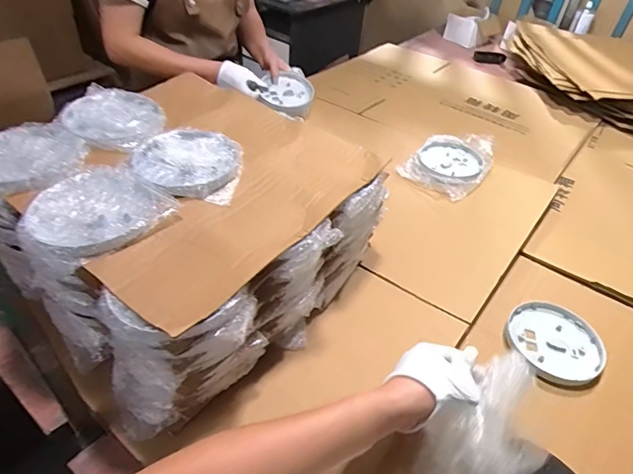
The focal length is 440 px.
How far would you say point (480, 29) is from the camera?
1.564m

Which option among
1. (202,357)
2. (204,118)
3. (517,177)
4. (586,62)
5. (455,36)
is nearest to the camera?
(202,357)

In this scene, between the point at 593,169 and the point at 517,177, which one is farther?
the point at 593,169

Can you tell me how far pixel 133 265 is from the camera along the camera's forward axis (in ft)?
1.540

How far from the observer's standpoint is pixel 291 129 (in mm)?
681

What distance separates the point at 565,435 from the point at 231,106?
69.0cm

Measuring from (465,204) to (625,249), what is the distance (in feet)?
1.008

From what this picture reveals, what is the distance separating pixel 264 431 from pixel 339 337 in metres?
0.236

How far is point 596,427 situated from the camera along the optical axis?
58.4cm

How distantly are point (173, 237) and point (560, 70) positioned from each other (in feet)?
4.078

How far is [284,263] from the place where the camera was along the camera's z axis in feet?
1.651

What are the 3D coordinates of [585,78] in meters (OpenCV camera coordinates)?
(0.754, -0.445, 1.229)

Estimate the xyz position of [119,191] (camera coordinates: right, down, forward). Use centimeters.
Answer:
(-23.9, -5.5, 53.2)

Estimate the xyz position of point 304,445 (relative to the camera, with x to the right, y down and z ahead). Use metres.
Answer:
(-0.011, 0.193, 0.406)

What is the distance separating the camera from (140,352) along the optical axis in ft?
1.419

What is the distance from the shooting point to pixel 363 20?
194.5cm

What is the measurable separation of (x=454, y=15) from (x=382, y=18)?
0.474m

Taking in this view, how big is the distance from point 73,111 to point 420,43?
1258 mm

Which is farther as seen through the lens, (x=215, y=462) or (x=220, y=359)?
(x=220, y=359)

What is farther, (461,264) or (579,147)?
(579,147)

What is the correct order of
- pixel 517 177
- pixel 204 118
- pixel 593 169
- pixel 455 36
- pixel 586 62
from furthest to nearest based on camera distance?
pixel 455 36, pixel 586 62, pixel 593 169, pixel 517 177, pixel 204 118

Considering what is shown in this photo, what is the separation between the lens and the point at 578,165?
1.020 meters

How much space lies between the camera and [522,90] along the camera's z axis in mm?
1254
